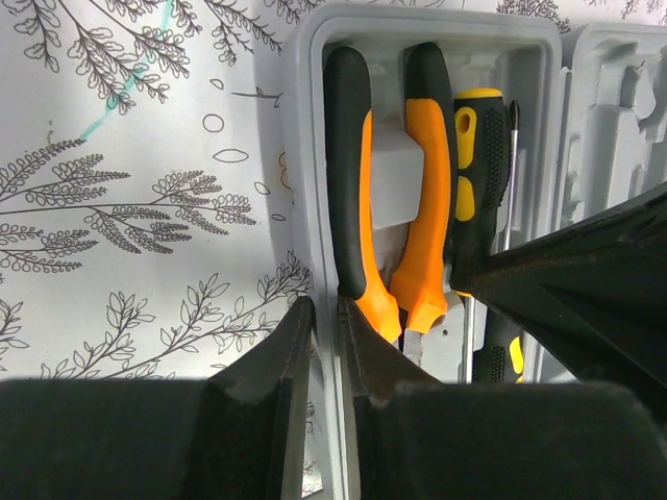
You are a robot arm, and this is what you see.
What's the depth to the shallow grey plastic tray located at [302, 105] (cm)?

12.0 centimeters

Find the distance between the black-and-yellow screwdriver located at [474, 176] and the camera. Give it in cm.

15.8 centimeters

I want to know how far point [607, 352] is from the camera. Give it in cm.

12.4 centimeters

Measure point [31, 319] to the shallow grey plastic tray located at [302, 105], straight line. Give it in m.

0.099 meters

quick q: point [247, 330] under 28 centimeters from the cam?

yes

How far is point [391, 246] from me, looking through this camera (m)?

0.170 meters

